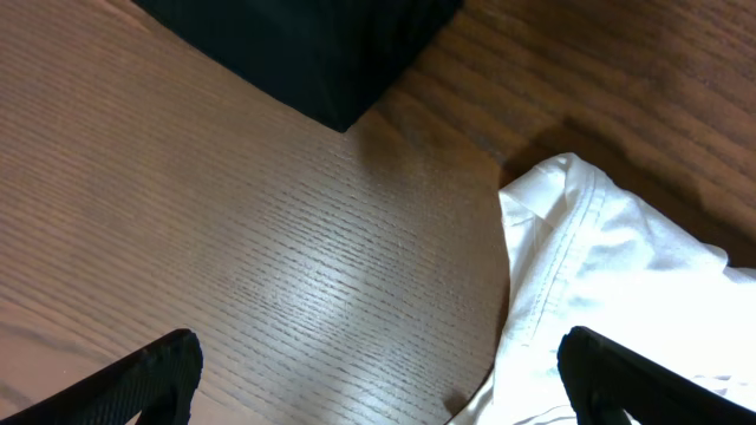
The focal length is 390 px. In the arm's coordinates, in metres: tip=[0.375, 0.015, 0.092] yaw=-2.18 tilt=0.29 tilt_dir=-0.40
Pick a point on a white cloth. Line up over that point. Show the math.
White cloth: at (612, 273)
Spot straight below the gripper: (391, 245)
Error right in the image ≈ 0.097 m
Error up in the image ≈ -0.003 m
Image right, in the arm's axes = (cos(yaw), sin(yaw)) = (cos(-2.18), sin(-2.18)) = (-0.572, -0.820)
Image up, in the arm's axes = (-sin(yaw), cos(yaw)) = (0.820, -0.572)
Move = error right × image right + error up × image up = 0.097 × (-0.572, -0.820) + (-0.003) × (0.820, -0.572) = (-0.058, -0.078) m
New position = tip + move = (0.375, 0.015) + (-0.058, -0.078) = (0.317, -0.063) m
Distance to move = √((-0.058)² + (-0.078)²) = 0.097 m
Already lined up (within 0.02 m)? 0.097 ≥ 0.02, so no
